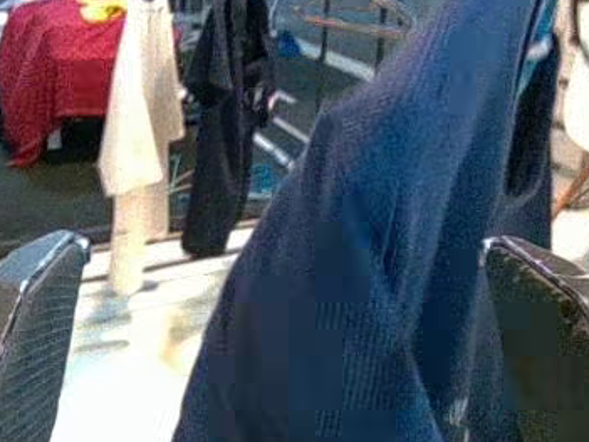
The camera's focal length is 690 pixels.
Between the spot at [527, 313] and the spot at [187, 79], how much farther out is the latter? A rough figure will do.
approx. 1040 millimeters
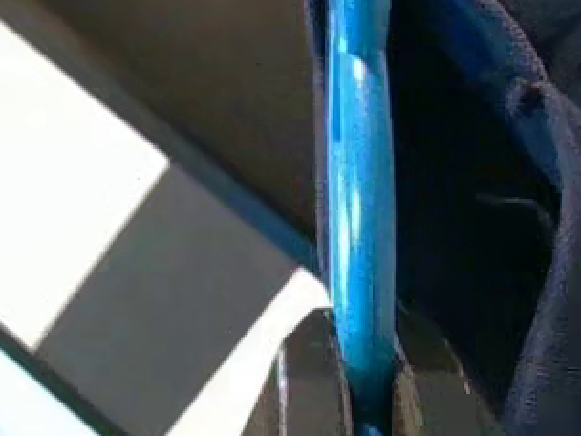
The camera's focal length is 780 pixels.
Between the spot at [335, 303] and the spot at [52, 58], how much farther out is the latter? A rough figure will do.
approx. 919 millimeters
